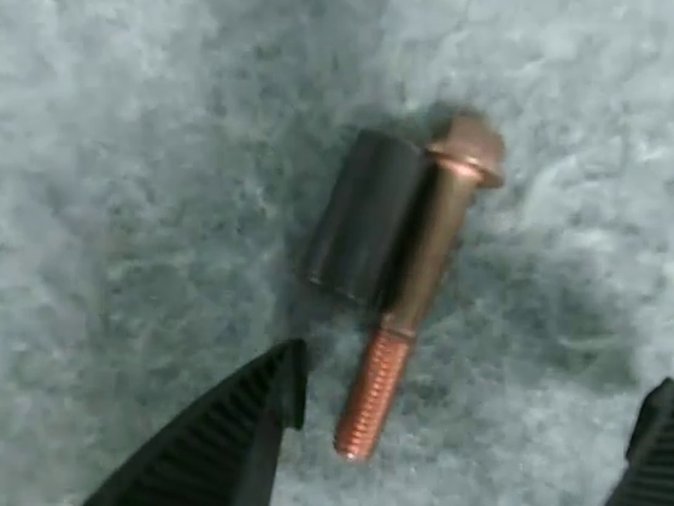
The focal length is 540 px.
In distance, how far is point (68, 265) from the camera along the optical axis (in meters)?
0.12

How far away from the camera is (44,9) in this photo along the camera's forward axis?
0.13 meters

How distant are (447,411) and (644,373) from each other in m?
0.04

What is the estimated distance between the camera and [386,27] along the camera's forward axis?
126mm

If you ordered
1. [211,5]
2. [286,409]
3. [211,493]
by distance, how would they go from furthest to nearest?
[211,5] → [286,409] → [211,493]

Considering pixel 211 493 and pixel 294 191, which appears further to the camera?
pixel 294 191

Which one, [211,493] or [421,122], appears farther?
[421,122]

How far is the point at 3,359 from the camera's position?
0.12m

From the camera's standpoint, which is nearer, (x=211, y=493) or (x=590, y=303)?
(x=211, y=493)

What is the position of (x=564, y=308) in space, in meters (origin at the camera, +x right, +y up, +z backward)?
(0.050, -0.012, -0.118)

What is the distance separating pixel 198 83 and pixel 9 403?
0.265 feet

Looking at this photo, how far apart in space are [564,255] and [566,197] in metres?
0.01

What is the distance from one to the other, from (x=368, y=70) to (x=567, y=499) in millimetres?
103

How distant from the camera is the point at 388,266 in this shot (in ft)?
0.36

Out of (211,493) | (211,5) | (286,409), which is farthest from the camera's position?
(211,5)

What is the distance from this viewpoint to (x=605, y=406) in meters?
0.12

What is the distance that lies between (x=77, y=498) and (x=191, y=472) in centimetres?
4.7

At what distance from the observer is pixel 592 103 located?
0.404 feet

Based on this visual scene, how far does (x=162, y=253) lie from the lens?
121 mm

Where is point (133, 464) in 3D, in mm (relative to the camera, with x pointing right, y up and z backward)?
(-32, -33, -86)

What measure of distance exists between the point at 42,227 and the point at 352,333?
0.07m

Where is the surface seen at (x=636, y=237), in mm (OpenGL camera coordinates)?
(66, 3, -119)

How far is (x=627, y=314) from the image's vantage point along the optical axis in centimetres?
11.8
